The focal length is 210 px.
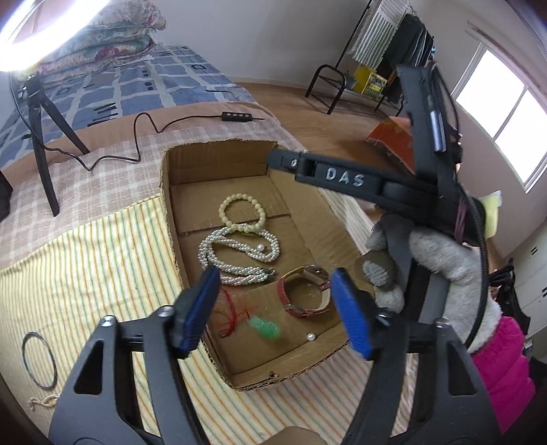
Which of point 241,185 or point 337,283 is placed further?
point 241,185

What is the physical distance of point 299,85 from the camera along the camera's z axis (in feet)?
5.89

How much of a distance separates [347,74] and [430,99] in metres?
1.89

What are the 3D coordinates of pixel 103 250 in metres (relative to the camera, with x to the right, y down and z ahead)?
(-0.195, 0.039, 0.180)

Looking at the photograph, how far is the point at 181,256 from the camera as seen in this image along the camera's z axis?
19.9 cm

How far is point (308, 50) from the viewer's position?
1468mm

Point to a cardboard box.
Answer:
(171, 219)

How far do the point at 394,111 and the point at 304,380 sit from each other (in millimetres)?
3260

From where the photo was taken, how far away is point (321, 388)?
16.8cm

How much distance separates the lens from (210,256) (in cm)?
21.5

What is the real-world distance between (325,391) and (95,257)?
0.30 metres

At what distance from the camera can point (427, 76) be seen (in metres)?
0.08

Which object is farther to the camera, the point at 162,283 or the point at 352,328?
the point at 162,283

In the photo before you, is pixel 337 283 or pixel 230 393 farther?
pixel 230 393

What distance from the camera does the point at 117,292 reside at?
0.16 meters

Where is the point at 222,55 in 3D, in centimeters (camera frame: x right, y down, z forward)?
(-38.7, -118.8, 119.7)

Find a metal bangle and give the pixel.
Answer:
(38,359)

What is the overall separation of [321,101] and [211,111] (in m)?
1.53

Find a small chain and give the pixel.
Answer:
(43, 401)

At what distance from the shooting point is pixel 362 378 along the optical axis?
182 millimetres
